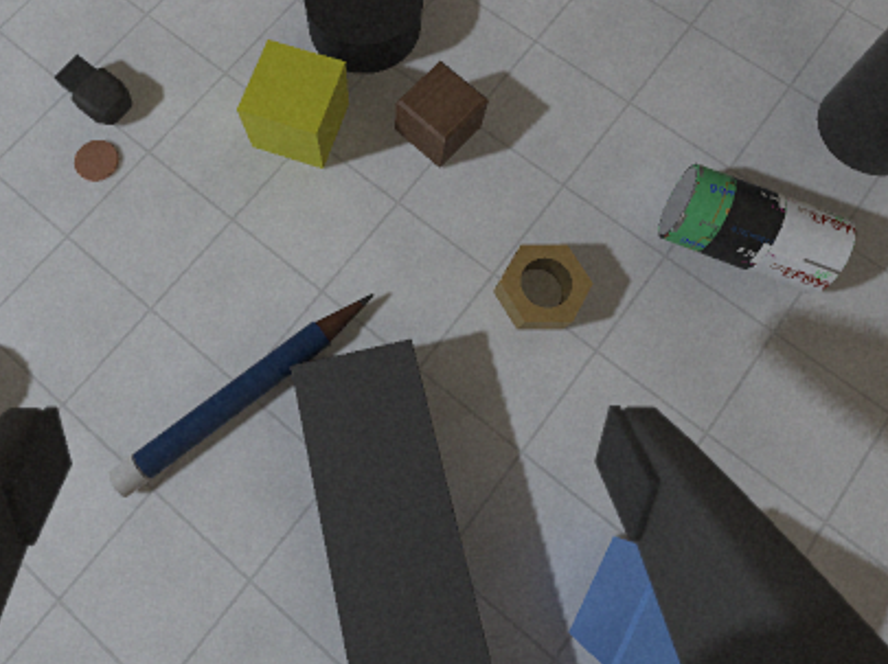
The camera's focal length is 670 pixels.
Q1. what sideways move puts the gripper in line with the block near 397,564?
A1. 1.9 cm to the right

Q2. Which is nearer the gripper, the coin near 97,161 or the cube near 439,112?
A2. the cube

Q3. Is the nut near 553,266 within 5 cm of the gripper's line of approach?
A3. nope

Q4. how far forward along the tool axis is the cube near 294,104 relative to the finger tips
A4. about 18.6 cm

